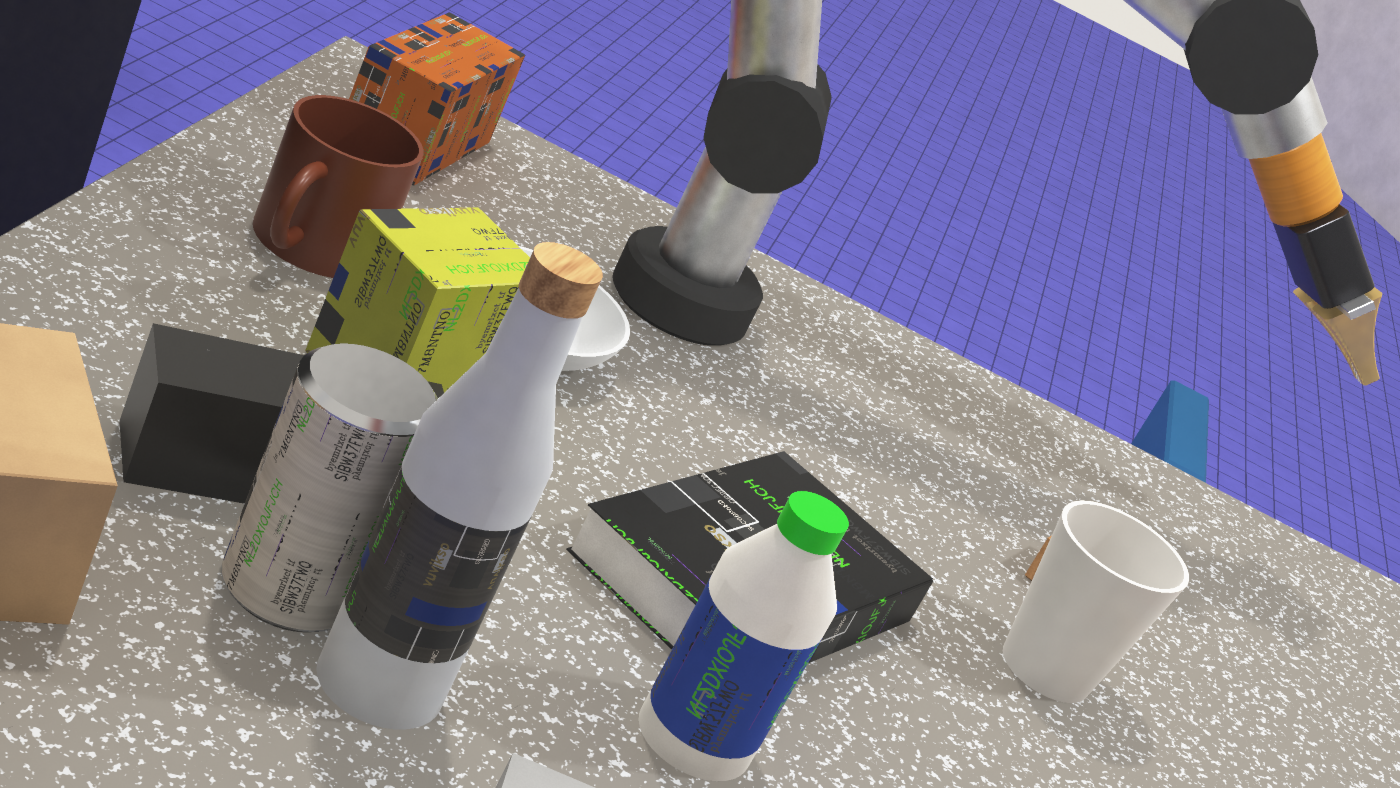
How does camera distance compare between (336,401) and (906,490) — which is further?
(906,490)

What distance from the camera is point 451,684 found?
3.014 feet

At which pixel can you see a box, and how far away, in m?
(422,288), 1.066 m

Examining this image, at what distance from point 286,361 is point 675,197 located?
2.239m

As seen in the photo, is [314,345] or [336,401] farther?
[314,345]

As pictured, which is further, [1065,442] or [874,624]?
[1065,442]

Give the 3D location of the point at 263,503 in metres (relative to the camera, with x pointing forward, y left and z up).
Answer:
(0.908, 0.194, -0.049)

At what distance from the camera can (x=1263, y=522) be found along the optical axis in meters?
1.490

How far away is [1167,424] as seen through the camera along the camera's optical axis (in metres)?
2.331

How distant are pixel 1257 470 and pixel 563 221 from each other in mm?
2124

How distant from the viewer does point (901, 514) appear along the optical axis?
1270 mm

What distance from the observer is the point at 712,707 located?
3.112ft

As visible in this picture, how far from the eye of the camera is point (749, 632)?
0.928m

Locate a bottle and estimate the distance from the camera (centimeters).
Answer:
(458, 508), 84.8 centimeters

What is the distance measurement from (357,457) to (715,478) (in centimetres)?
30.7

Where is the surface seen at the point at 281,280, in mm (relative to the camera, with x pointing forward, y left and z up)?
(1192, 244, 66)

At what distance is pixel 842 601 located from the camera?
1093 millimetres

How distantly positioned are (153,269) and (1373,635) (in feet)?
2.784

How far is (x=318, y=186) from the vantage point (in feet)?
3.898
